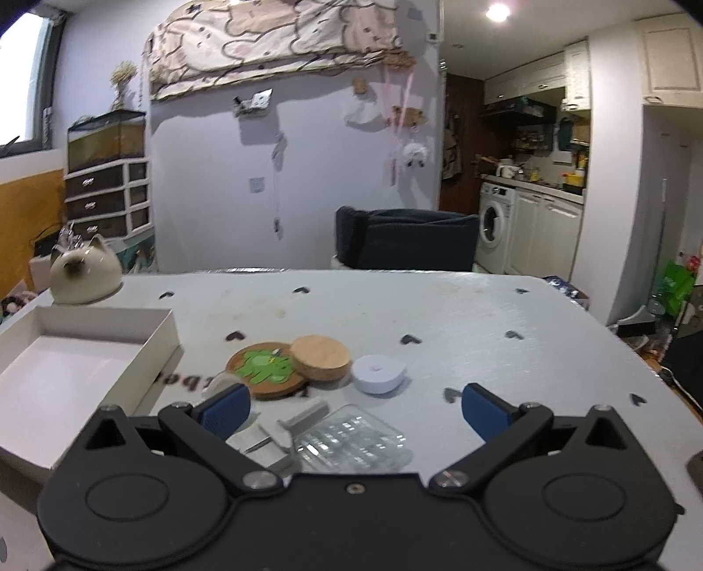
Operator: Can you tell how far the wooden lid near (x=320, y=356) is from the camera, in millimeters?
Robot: Somewhere near 351 millimeters.
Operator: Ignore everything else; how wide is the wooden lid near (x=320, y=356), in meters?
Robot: The wooden lid near (x=320, y=356): about 0.067 meters.
